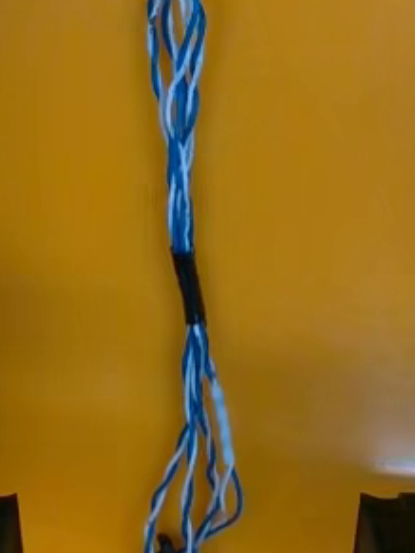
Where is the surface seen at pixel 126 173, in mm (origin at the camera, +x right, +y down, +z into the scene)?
(-17, -22, 155)

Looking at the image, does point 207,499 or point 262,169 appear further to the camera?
point 207,499

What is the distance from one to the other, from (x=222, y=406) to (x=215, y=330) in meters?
0.02

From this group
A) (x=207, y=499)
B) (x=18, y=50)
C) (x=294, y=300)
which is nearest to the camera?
(x=18, y=50)

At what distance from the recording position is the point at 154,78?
5.65 inches

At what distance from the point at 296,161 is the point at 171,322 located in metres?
0.04

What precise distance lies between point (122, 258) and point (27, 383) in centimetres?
3.8

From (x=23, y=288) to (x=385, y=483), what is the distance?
0.10 meters

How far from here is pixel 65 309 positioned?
0.17 meters

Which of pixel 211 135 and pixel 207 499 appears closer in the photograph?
pixel 211 135

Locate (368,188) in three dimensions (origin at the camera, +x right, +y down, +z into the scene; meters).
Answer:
(0.034, -0.019, 0.158)

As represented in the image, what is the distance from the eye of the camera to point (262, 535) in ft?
0.64

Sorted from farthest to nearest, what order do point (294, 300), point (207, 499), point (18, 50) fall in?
point (207, 499) > point (294, 300) > point (18, 50)

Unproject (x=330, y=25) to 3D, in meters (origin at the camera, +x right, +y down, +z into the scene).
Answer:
(0.024, -0.049, 0.143)

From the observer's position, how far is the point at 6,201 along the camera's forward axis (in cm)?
15.7

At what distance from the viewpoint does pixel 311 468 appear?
187 millimetres

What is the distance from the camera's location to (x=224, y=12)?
0.14 meters

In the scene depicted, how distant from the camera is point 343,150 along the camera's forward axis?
15.4 cm

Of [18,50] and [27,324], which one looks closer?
[18,50]

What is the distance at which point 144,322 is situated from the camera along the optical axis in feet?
0.56

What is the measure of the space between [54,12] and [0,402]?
9.0 cm

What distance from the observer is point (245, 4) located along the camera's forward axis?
0.14 metres

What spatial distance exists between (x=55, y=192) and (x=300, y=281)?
0.06m
